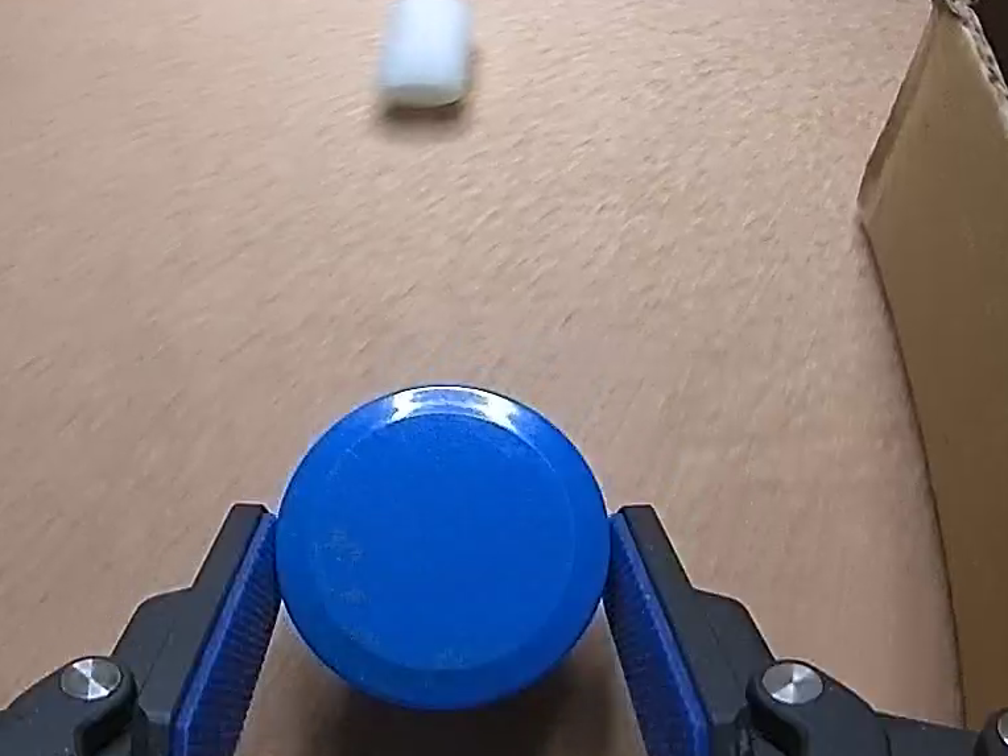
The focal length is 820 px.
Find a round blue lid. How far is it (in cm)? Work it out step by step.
Location: (445, 533)
Edge pixels: (276, 548), (607, 548)
Span in pixels = 607 − 276 = 331 px
Actual span ≈ 4.6 cm
Distance = focal length × actual span / span in pixels = 820 × 4.6 / 331 = 11.4 cm
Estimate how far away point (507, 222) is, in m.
0.18
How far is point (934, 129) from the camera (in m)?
0.12
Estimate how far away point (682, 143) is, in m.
0.18
